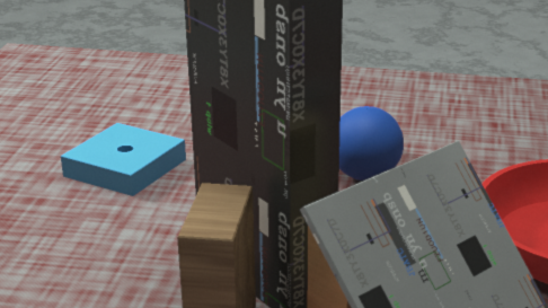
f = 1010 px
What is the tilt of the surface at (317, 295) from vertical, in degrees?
0
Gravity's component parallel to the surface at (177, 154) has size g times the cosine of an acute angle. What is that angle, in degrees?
0
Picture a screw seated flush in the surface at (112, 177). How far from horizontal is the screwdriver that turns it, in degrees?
0
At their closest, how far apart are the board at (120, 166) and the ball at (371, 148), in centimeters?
11.6
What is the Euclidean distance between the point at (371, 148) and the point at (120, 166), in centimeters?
18.8
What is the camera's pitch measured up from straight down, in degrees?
64
